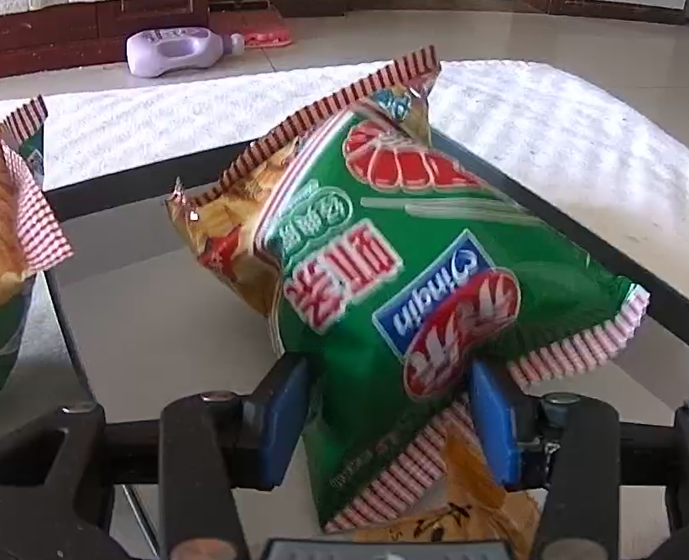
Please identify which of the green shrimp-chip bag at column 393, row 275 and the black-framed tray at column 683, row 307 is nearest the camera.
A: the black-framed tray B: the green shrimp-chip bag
B: the green shrimp-chip bag
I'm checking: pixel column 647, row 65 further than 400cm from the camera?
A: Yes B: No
B: No
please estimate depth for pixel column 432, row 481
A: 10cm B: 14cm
B: 14cm
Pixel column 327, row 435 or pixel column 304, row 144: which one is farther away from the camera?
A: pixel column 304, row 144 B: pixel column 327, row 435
A: pixel column 304, row 144
